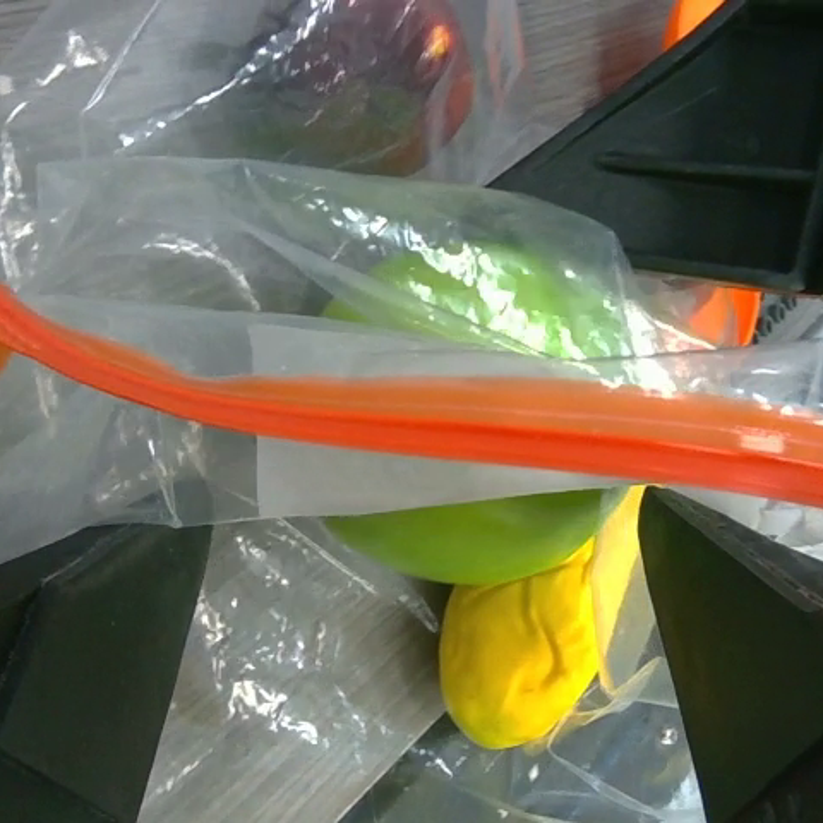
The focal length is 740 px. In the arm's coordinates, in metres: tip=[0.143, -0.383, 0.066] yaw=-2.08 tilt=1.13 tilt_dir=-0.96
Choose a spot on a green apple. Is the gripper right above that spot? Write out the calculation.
Green apple: pixel (468, 283)
Spot straight below the gripper: (419, 504)
Error right in the picture ≈ -0.002 m
Error up in the picture ≈ 0.041 m
Picture right, in the arm's axes = (cos(yaw), sin(yaw)) = (cos(-2.08), sin(-2.08)) = (-0.487, -0.873)
Picture up, in the arm's axes = (-sin(yaw), cos(yaw)) = (0.873, -0.487)
Move = error right × picture right + error up × picture up = -0.002 × (-0.487, -0.873) + 0.041 × (0.873, -0.487) = (0.037, -0.018) m
Target = tip + move = (0.143, -0.383) + (0.037, -0.018) = (0.180, -0.401) m
Length of the move = √(0.037² + (-0.018)²) = 0.041 m
Lined up (within 0.02 m)? 0.041 ≥ 0.02, so no
